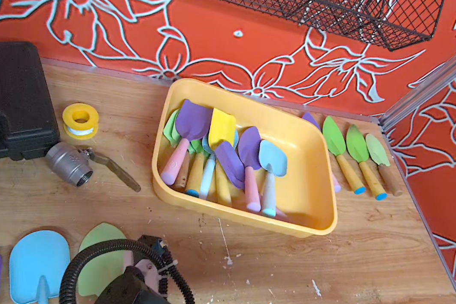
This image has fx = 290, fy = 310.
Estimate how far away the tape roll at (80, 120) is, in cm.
49.4
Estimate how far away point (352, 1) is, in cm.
55.7
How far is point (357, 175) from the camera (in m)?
0.72
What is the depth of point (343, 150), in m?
0.74
